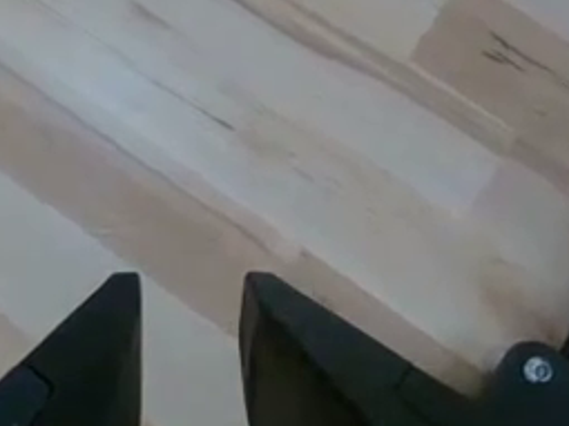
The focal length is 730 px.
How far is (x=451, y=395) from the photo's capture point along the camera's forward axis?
7.4cm

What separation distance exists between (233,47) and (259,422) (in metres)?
0.217

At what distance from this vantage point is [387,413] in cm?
6.9

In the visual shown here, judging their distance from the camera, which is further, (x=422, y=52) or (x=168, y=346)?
(x=422, y=52)

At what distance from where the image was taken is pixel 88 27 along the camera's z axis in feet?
0.922

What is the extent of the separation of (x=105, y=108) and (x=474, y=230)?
5.93 inches

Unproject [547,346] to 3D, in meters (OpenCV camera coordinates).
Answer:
(0.089, 0.047, 0.280)

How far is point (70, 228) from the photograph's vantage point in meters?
0.271

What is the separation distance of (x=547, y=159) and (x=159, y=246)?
0.156 metres

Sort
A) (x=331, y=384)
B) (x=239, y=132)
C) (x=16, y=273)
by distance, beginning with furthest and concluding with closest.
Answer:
(x=239, y=132) > (x=16, y=273) > (x=331, y=384)

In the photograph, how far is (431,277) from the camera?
0.295 m

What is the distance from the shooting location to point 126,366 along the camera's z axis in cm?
8.1

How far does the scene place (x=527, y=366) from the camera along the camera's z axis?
27.6 cm

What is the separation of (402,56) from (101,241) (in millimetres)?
141

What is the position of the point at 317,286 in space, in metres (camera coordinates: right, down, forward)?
(0.011, 0.028, 0.287)

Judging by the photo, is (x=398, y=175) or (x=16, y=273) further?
(x=398, y=175)

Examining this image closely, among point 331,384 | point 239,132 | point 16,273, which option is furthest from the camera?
point 239,132

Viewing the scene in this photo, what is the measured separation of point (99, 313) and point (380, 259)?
0.214 meters

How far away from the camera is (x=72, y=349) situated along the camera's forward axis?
7.6 centimetres

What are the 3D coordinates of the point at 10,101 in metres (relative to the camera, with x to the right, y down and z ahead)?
(-0.108, -0.044, 0.271)

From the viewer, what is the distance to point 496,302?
29.9cm

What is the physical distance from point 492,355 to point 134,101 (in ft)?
0.547
